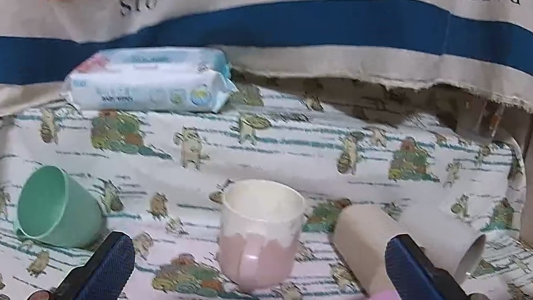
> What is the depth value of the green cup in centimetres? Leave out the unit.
30.2
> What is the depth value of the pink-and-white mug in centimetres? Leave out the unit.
25.0
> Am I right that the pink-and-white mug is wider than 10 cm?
No
